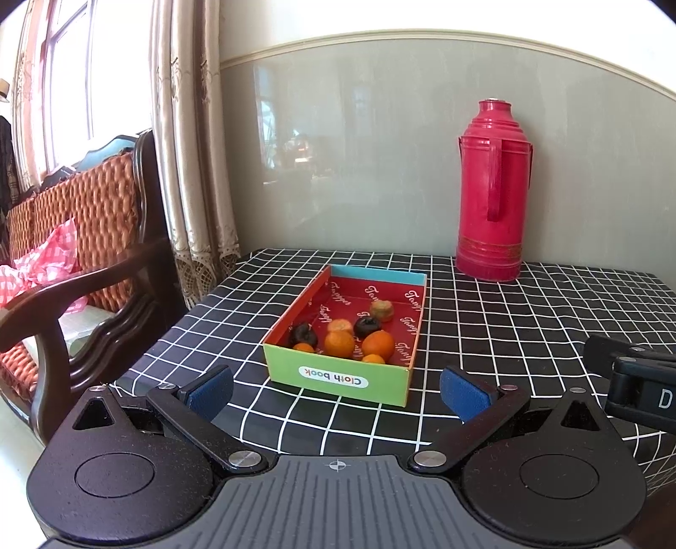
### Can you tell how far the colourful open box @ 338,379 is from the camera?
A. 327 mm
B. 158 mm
A

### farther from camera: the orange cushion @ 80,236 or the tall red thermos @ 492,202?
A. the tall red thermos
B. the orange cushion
B

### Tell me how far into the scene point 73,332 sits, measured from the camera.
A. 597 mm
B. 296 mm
A

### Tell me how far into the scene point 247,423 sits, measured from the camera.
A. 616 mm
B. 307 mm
B

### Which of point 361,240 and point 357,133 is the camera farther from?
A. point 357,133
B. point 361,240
B

